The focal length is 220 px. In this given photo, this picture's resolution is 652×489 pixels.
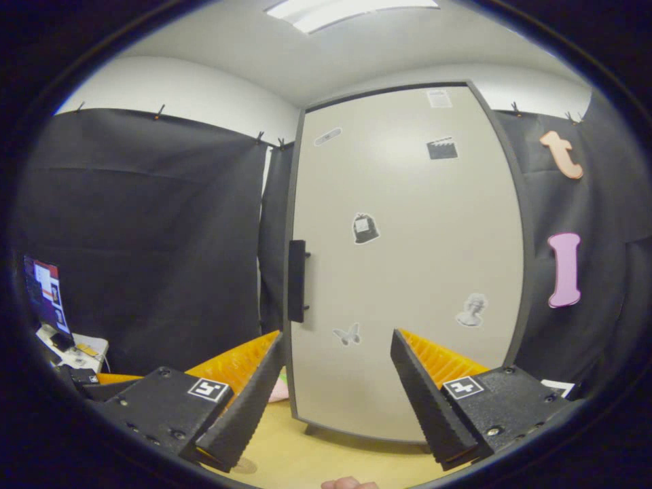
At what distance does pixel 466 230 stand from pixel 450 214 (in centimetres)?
3.1

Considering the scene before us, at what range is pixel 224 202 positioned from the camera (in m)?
1.056

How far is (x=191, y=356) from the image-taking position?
2.596 feet

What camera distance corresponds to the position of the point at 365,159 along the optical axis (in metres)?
0.323

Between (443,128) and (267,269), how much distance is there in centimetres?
104.2

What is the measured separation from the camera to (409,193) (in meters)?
0.278

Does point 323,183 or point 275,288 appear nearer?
point 323,183

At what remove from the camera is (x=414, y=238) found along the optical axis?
0.269m

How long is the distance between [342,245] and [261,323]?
984 millimetres

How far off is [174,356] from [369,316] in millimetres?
1047

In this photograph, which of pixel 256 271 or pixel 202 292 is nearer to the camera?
pixel 202 292

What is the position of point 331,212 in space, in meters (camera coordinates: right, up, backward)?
(0.008, 0.057, -0.344)

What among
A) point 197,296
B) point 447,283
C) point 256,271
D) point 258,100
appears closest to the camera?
point 447,283

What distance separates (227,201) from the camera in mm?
1068

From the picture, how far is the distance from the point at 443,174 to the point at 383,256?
0.516 feet

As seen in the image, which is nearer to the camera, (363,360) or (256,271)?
(363,360)

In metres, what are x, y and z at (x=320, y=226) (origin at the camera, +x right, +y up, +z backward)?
(-0.009, 0.033, -0.352)

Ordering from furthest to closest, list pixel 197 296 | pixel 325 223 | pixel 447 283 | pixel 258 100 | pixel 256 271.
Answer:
1. pixel 258 100
2. pixel 256 271
3. pixel 197 296
4. pixel 325 223
5. pixel 447 283

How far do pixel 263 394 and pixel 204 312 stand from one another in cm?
103.0

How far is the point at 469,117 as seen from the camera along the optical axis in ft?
0.753

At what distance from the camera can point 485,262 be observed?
0.214m

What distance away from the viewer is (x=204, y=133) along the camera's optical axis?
0.971m

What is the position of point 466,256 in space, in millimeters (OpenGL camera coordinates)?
(173, -16, -229)
